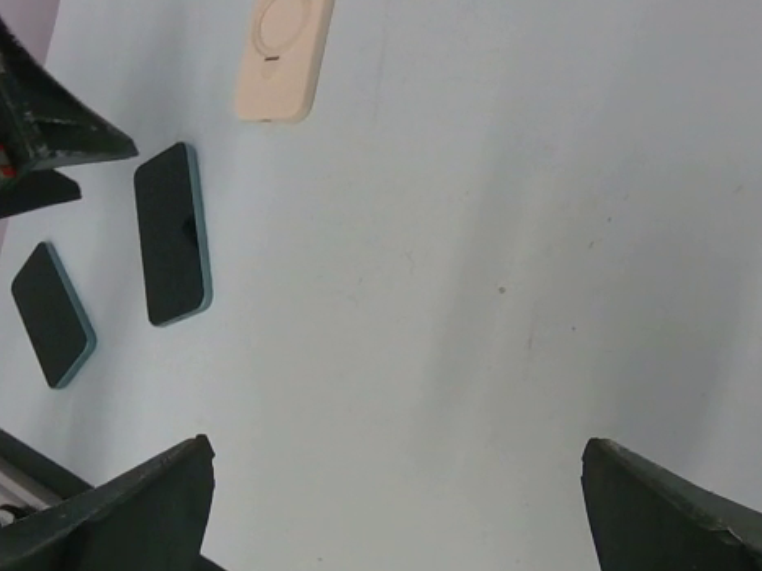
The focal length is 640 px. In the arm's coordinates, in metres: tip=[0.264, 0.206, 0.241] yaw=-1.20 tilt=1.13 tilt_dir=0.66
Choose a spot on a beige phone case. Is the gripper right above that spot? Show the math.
Beige phone case: at (291, 10)
Where the gripper would land: (623, 464)
Error right in the picture ≈ -0.214 m
Error up in the picture ≈ 0.340 m
Picture right, in the arm's axes = (cos(yaw), sin(yaw)) = (cos(-1.20), sin(-1.20)) = (0.362, -0.932)
Picture up, in the arm's axes = (-sin(yaw), cos(yaw)) = (0.932, 0.362)
Move = error right × picture right + error up × picture up = -0.214 × (0.362, -0.932) + 0.340 × (0.932, 0.362) = (0.239, 0.323) m
New position = tip + move = (0.264, 0.206) + (0.239, 0.323) = (0.503, 0.529) m
Distance to move = √(0.239² + 0.323²) = 0.402 m
Lined up (within 0.02 m)? 0.402 ≥ 0.02, so no
